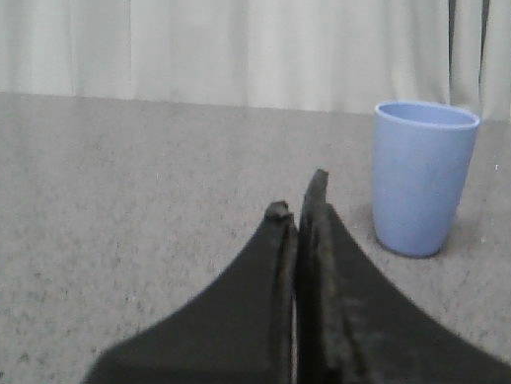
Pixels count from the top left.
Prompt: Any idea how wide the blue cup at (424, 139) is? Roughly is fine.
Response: approx. 7 centimeters

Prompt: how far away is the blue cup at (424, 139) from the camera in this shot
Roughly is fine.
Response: approx. 34 centimeters

